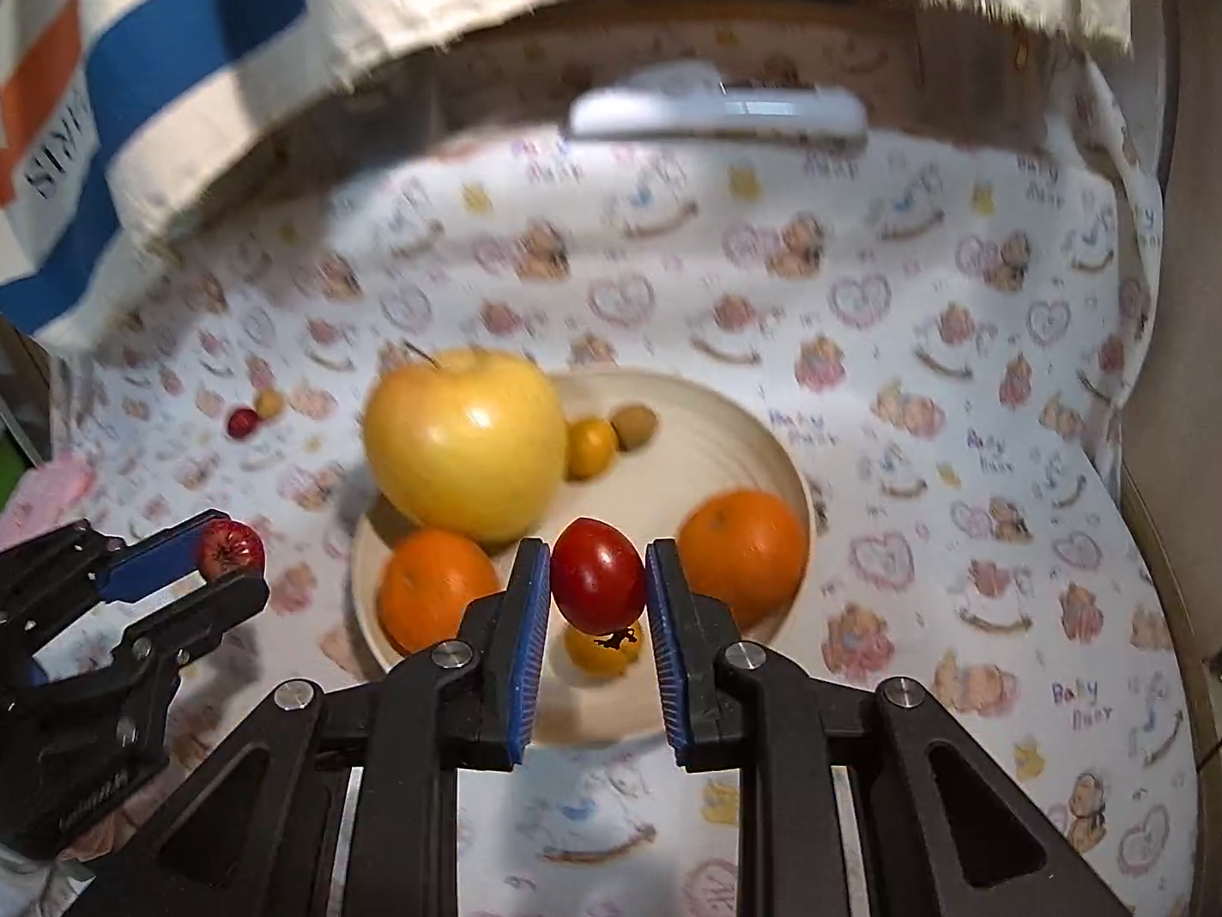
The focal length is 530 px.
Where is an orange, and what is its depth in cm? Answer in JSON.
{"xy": [742, 545], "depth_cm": 17.0}
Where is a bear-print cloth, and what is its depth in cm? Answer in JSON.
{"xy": [933, 317], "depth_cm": 24.8}
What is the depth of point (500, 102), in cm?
30.7
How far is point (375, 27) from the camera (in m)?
0.14
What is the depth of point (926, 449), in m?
0.26
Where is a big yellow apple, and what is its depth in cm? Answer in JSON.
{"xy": [466, 433], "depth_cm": 19.0}
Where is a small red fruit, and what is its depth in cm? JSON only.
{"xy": [595, 565], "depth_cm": 11.9}
